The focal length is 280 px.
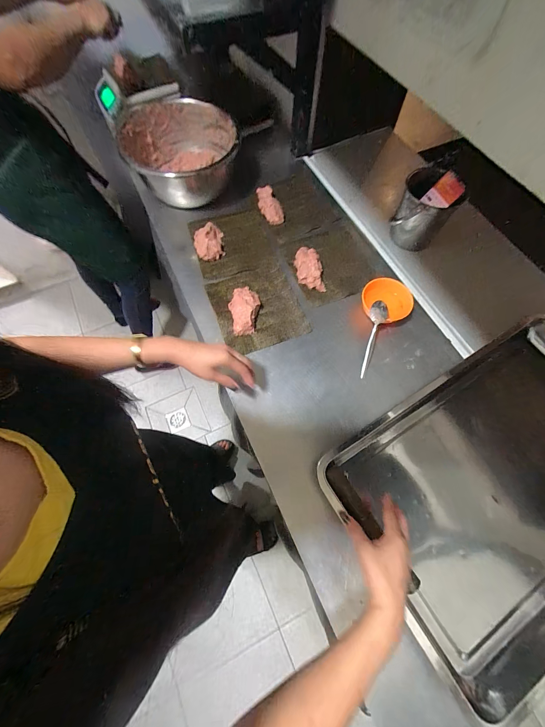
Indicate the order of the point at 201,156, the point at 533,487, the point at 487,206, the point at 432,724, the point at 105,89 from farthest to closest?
the point at 105,89
the point at 201,156
the point at 533,487
the point at 487,206
the point at 432,724

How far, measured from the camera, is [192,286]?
0.681m

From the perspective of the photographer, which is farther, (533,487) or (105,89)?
(105,89)

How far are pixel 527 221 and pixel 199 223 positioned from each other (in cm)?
75.2

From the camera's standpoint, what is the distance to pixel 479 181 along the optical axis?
1.924 ft

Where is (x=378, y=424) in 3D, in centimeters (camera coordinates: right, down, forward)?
(18.9, 10.8, 49.6)

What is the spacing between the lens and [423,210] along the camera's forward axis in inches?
24.35

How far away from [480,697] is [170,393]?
4.428ft

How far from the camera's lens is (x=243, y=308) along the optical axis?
61.0cm

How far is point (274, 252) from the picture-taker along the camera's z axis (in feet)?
2.332

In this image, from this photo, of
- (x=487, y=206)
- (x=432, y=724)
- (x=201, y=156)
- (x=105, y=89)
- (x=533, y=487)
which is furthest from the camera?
(x=105, y=89)

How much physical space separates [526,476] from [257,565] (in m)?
1.007

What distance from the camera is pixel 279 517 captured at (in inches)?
46.05

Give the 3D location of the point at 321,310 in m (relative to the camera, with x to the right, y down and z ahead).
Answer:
(0.113, -0.122, 0.644)

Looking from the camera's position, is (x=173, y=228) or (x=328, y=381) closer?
(x=328, y=381)

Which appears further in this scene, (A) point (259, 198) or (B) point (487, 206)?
(A) point (259, 198)

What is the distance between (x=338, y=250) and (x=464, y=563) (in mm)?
961

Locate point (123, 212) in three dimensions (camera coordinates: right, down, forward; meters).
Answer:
(-0.585, -0.594, 1.095)

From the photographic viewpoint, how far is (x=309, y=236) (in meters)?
0.733

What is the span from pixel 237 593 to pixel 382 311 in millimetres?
1232

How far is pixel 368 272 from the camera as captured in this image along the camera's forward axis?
26.51 inches

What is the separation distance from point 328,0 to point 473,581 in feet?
4.575

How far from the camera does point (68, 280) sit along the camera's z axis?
1.492 meters
